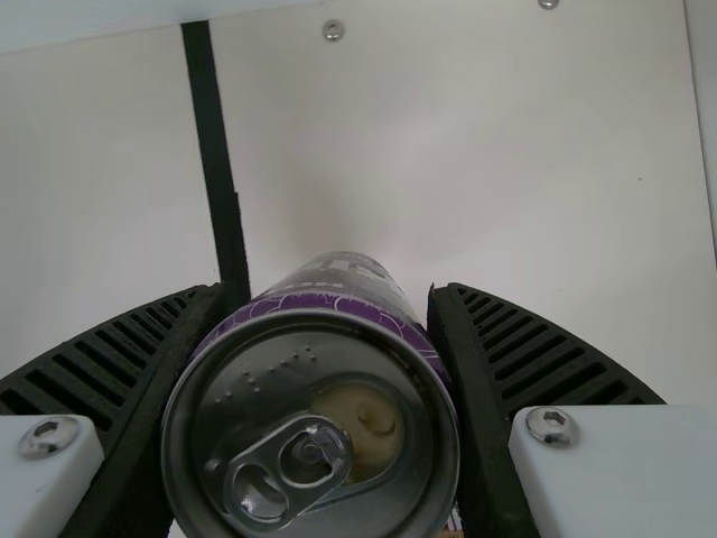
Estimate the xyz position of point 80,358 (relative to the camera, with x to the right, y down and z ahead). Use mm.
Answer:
(-52, 17, 81)

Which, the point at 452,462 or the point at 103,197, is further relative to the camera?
the point at 103,197

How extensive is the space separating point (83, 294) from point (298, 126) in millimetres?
178

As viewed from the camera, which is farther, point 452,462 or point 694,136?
point 694,136

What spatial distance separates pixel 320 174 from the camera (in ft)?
0.921

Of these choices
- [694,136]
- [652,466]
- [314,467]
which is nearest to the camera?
[652,466]

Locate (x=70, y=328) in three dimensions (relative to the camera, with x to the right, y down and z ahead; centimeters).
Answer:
(-19.0, 4.0, 28.7)

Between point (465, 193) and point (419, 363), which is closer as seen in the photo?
point (419, 363)

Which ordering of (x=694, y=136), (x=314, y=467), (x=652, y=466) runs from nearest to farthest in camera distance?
(x=652, y=466), (x=314, y=467), (x=694, y=136)

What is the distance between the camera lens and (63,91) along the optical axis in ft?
0.929

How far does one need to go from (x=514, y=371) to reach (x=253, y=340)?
0.163 feet

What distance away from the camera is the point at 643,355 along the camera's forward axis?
0.917 ft

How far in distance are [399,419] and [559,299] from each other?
0.234 metres

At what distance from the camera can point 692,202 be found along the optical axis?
27.6 centimetres

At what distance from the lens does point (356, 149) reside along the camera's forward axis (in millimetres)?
280

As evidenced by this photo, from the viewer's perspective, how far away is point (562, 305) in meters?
0.280

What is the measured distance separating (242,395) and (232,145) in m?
0.233

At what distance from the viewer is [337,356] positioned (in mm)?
81

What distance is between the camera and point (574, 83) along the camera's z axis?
0.276 m

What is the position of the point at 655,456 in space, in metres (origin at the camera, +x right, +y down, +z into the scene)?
(0.040, 0.025, 0.058)

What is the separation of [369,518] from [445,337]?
3.8cm

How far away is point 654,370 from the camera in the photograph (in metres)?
0.280

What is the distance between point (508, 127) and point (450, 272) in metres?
0.099
